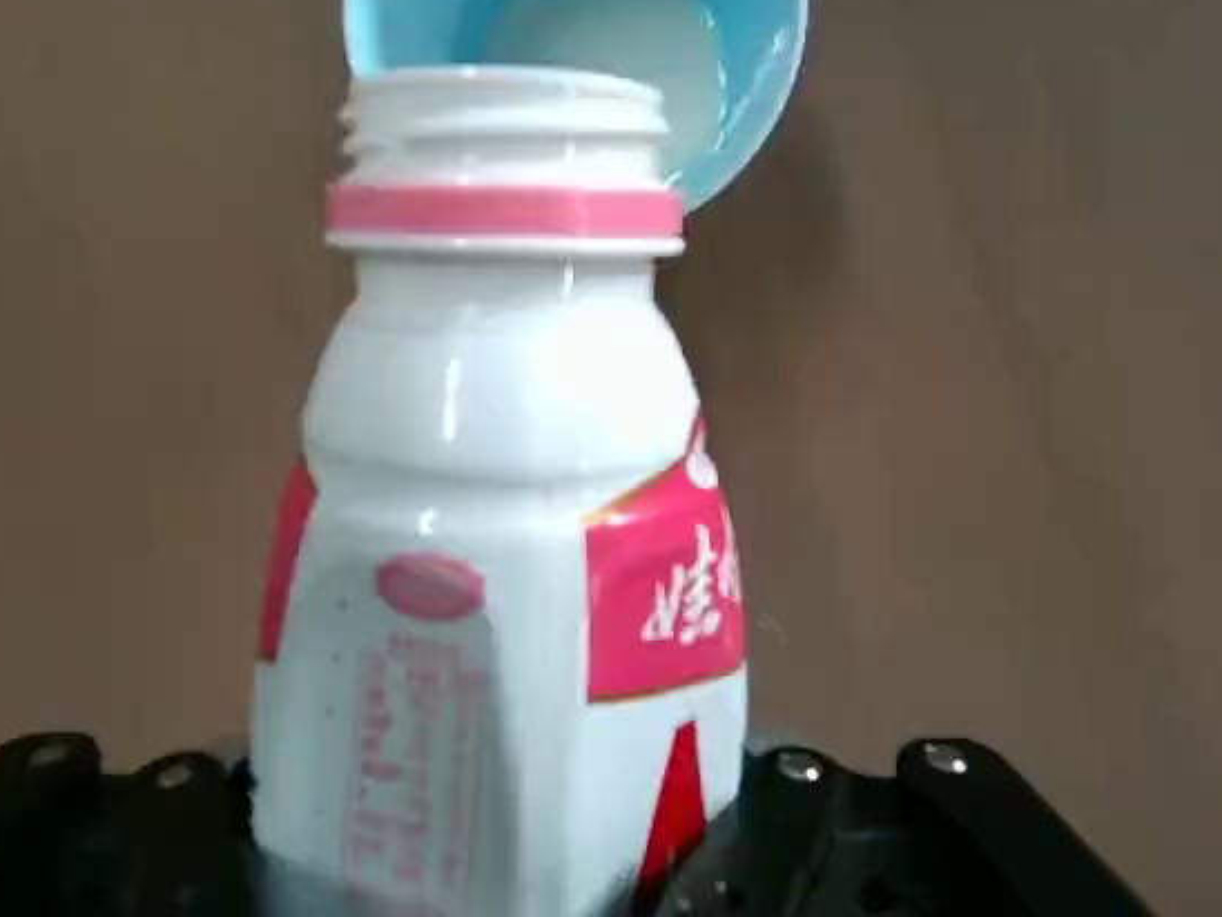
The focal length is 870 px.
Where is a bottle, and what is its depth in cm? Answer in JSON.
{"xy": [502, 703], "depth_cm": 8.3}
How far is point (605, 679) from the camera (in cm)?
8.5
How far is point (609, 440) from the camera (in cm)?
8.6
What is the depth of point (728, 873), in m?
0.087
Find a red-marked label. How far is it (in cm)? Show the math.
Location: (661, 554)
Endpoints: (665, 471), (665, 690)
Apparent size = 690 − 471 = 219 px
Actual size ≈ 2.3 cm
Depth = focal length × actual size / apparent size = 870 × 2.3 / 219 = 9.1 cm
